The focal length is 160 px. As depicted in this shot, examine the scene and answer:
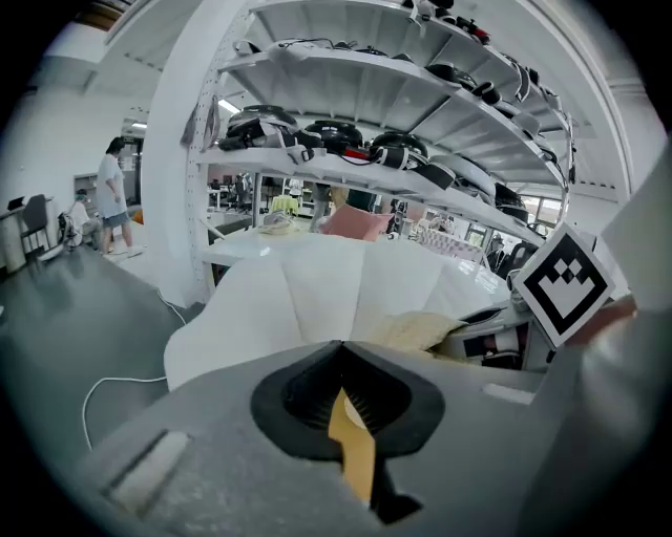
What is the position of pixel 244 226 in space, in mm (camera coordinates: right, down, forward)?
(-690, -291, 1060)

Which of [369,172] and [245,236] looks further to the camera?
[245,236]

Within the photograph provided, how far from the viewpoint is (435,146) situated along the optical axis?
2.682ft

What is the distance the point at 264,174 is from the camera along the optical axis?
37.64 inches

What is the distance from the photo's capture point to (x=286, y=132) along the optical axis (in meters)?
0.496

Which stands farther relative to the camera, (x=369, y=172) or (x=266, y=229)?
(x=266, y=229)

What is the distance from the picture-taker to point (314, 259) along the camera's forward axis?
41.6 cm

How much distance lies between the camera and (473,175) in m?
0.477

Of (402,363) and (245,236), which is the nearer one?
(402,363)

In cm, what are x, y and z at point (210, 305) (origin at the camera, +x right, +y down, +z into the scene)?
(-28.8, 9.2, 29.9)

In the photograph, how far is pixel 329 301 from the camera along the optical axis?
1.336 ft

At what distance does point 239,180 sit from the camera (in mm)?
3973

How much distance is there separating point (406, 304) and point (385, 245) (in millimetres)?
179

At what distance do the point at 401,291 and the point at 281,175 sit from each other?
3.451ft

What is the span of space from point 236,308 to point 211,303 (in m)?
0.066

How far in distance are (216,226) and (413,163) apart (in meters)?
1.022

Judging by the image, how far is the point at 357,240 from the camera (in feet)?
1.560
